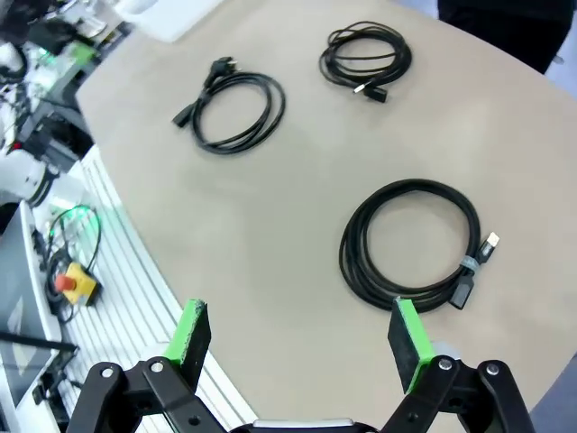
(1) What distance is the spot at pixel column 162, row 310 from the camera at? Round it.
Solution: ~59 centimeters.
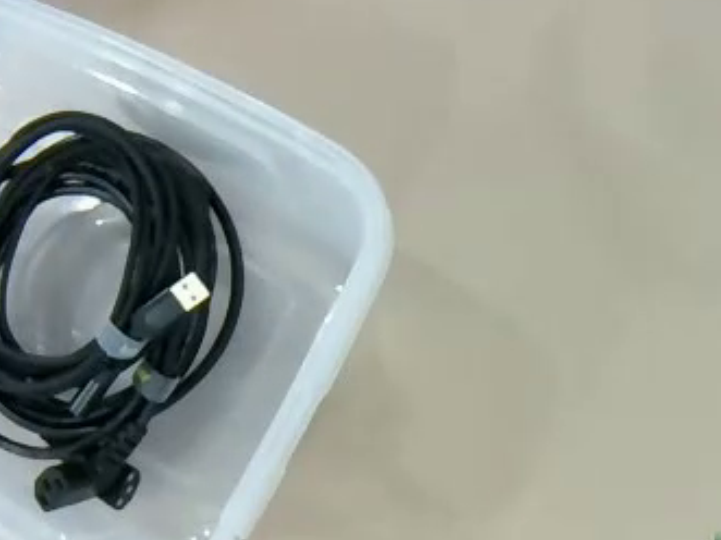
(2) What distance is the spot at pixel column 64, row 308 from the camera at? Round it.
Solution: ~42 centimeters.
